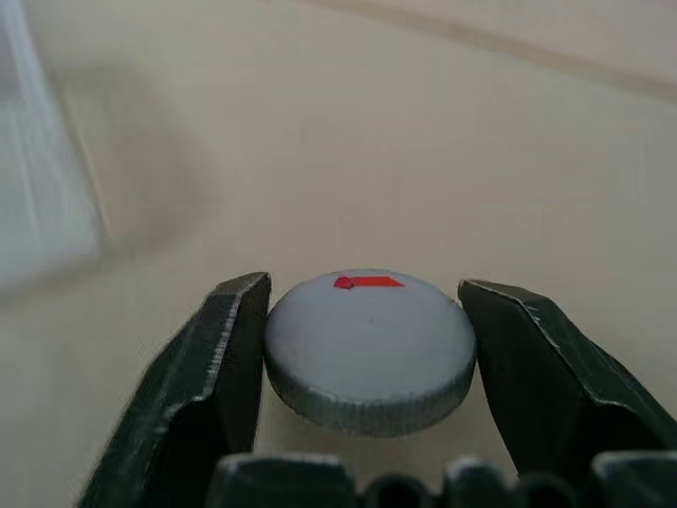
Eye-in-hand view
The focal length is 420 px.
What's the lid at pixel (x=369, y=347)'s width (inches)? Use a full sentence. The true width of the lid at pixel (x=369, y=347) is 1.7 inches.
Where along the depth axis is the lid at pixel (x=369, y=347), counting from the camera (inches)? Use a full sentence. By my estimate, the lid at pixel (x=369, y=347) is 3.1 inches from the camera.
